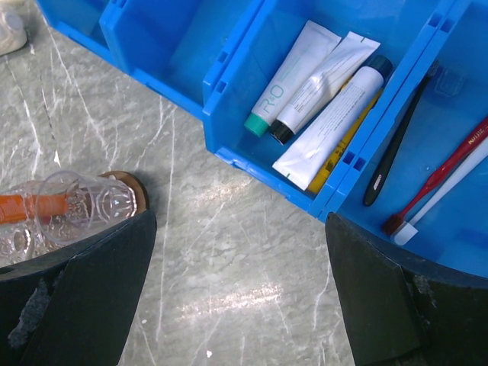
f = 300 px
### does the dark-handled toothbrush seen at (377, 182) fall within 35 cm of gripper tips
Yes.

